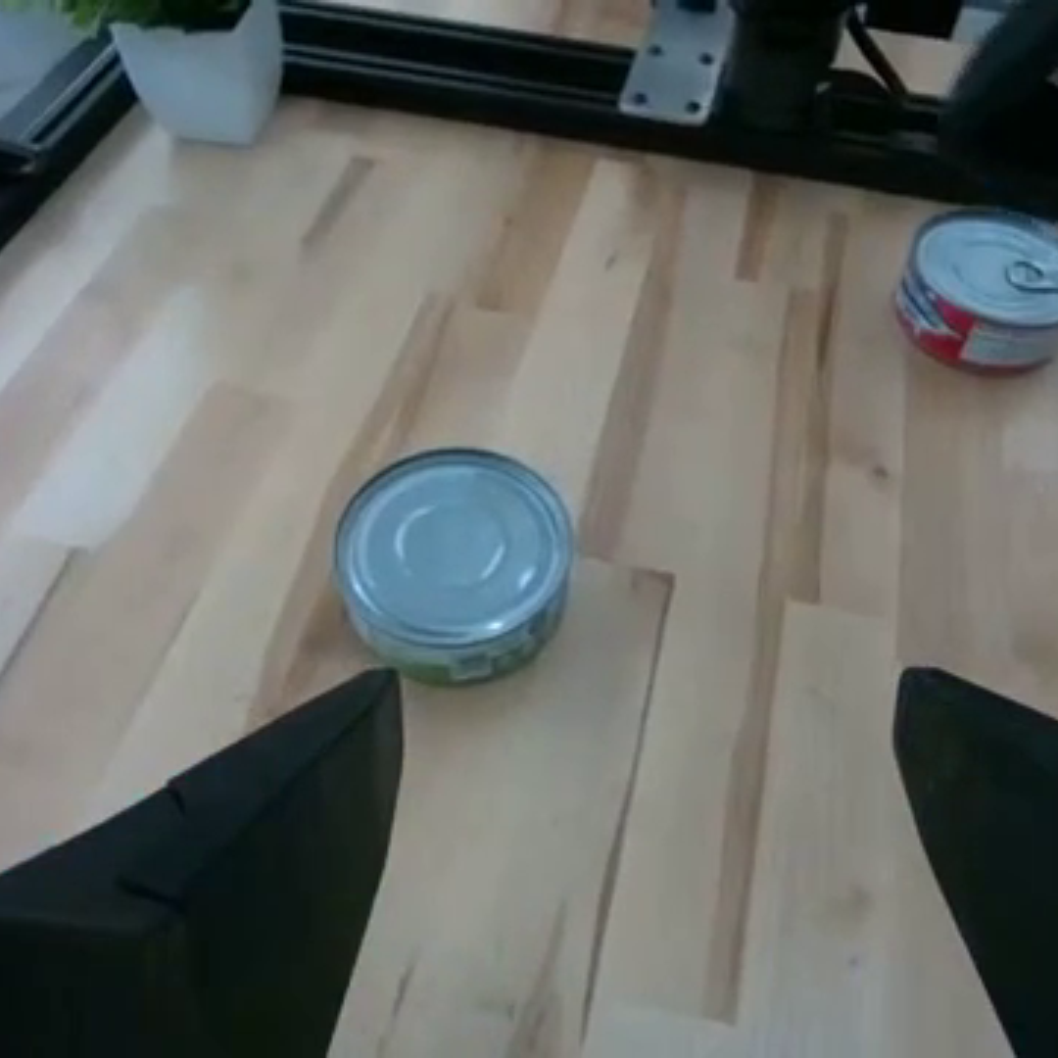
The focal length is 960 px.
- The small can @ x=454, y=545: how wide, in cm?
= 8.3
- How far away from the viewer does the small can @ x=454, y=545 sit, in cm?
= 34.1
